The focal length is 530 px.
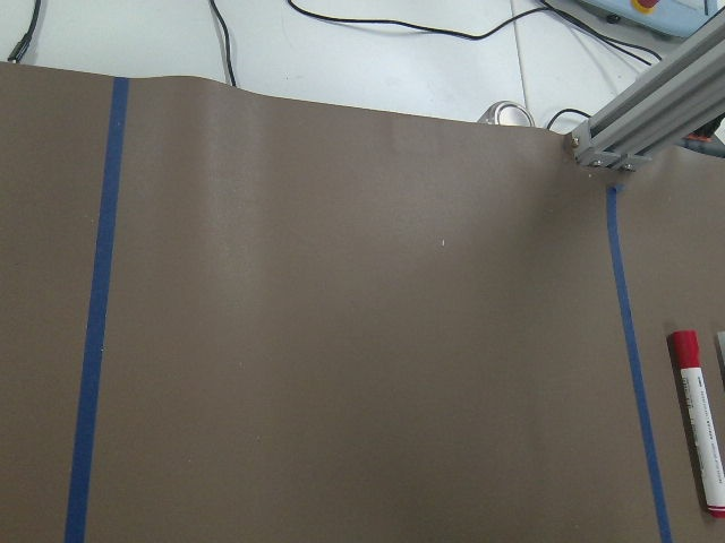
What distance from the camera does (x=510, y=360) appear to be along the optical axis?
0.396 meters

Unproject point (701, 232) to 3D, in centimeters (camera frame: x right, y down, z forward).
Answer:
(31.5, -3.9, 48.7)

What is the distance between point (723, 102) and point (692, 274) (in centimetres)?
15.9

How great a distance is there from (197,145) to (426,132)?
0.181 metres

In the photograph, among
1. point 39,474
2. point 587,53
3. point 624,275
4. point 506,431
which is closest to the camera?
point 39,474

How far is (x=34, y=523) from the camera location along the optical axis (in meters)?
0.288

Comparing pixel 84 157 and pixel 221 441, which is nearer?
pixel 221 441

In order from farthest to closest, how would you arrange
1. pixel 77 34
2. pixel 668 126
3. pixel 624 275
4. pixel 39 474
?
pixel 77 34 > pixel 624 275 > pixel 668 126 > pixel 39 474

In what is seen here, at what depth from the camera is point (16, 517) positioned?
28.6 cm

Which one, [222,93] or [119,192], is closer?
[119,192]

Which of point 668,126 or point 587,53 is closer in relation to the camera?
point 668,126

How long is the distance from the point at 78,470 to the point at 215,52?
398mm

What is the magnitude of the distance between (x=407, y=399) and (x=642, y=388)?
20.2cm

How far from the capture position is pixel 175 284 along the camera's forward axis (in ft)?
1.126

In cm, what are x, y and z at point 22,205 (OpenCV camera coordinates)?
(-21.5, -4.3, 33.1)

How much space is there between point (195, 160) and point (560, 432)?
332mm

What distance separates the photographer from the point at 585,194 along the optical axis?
0.458 meters

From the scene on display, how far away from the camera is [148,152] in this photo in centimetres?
36.2

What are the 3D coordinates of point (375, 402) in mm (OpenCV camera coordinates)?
(9, 88, 359)

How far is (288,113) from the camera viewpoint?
401mm

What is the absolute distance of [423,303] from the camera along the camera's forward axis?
389 mm

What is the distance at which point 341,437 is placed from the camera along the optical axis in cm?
34.6

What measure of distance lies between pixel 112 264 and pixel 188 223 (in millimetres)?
54
